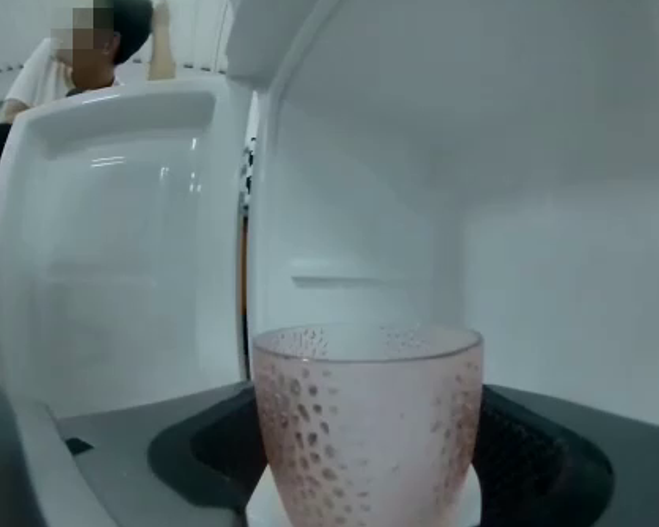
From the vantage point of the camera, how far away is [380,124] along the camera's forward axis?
0.190 meters

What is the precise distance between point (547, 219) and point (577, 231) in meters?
0.023

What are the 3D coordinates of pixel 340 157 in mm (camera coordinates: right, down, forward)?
(7, -87, 187)

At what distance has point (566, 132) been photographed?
0.098m

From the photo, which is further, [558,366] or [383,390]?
[558,366]

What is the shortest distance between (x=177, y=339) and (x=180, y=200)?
120mm

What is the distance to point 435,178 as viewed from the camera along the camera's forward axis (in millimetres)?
207

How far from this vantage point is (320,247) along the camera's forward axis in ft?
0.593

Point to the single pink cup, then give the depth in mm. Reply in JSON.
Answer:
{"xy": [367, 398], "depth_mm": 53}

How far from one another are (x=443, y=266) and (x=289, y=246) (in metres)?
0.137

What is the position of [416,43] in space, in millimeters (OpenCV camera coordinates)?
(47, -137, 110)

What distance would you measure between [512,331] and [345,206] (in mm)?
166

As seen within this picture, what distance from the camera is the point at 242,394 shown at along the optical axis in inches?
3.00

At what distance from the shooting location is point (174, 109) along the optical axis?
0.601ft

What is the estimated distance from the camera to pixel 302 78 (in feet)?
0.487

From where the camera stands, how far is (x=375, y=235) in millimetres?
198

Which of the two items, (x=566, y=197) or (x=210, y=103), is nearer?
(x=566, y=197)

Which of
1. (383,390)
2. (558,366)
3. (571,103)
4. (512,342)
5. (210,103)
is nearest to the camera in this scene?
(383,390)
